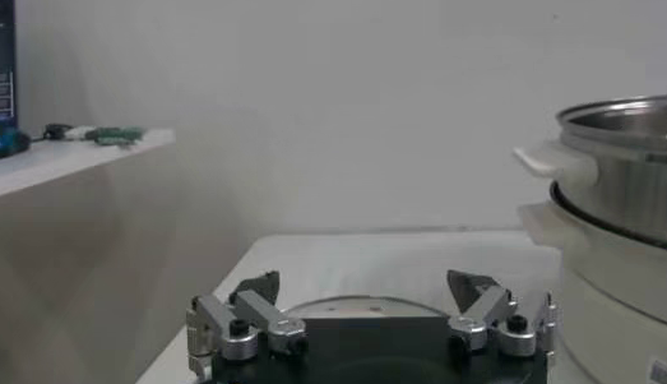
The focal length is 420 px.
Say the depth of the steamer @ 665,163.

That's 25.6 centimeters.

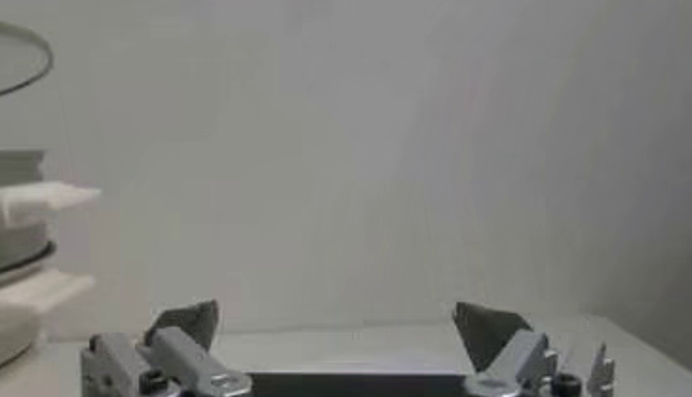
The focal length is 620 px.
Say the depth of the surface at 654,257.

That's 73.7 centimeters.

